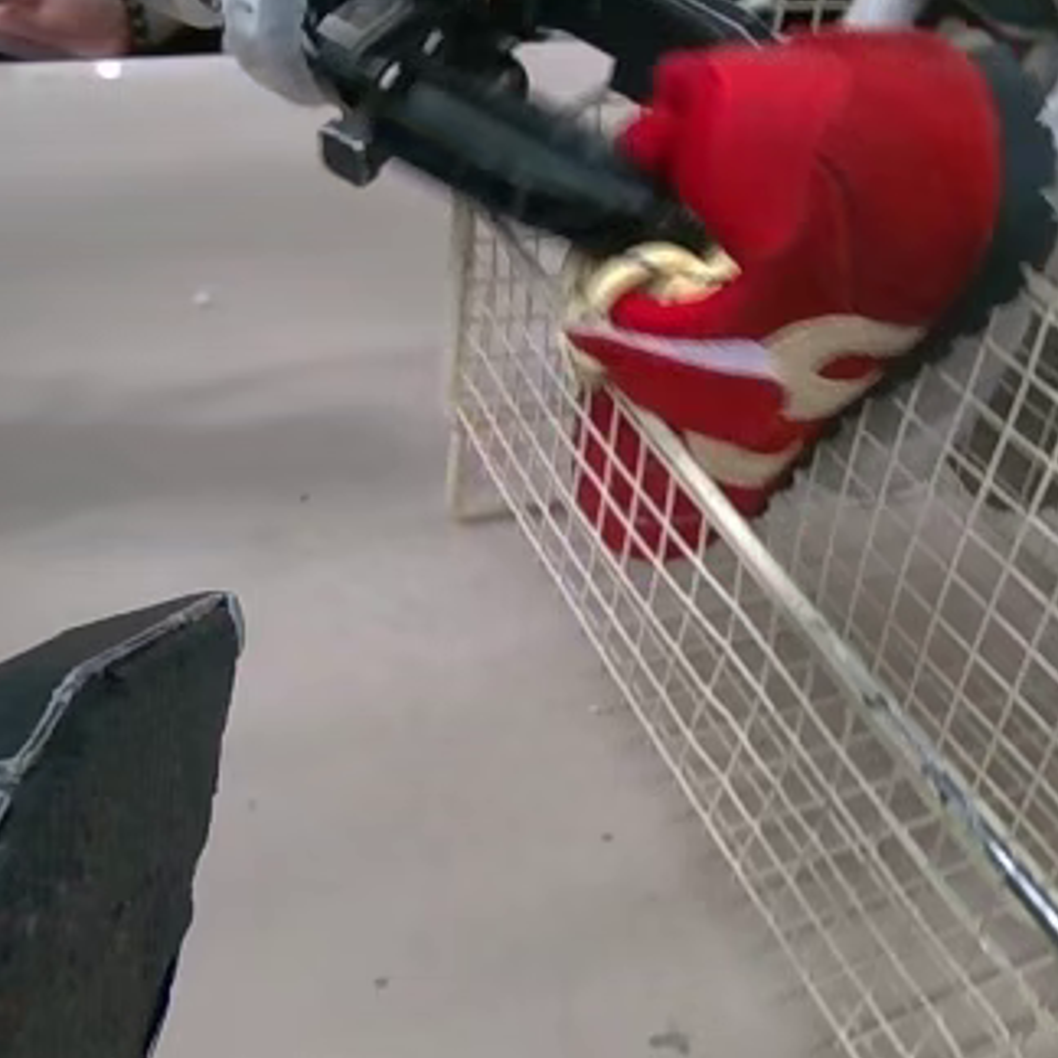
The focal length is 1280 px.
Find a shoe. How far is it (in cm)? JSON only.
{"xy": [866, 171], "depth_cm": 21.0}
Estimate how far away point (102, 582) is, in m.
0.337
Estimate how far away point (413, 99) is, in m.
0.245
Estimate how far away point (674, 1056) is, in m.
0.252
